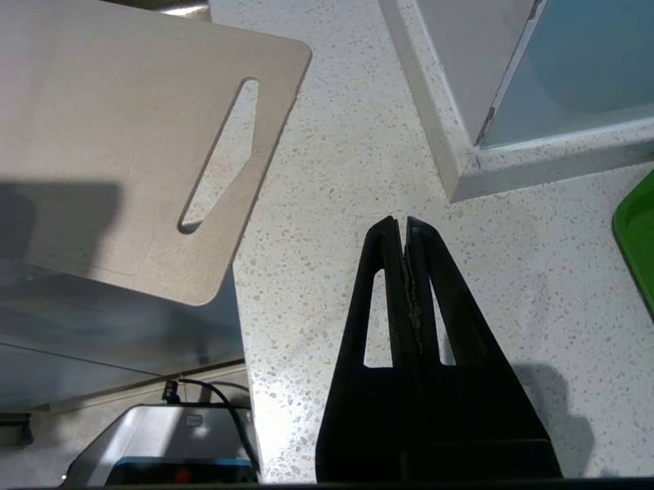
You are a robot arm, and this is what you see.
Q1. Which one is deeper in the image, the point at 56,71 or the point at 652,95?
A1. The point at 56,71, it's more distant.

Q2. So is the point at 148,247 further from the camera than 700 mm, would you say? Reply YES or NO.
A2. NO

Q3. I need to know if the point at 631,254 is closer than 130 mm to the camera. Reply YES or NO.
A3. NO

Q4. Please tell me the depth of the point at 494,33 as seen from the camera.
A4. Approximately 212 mm.

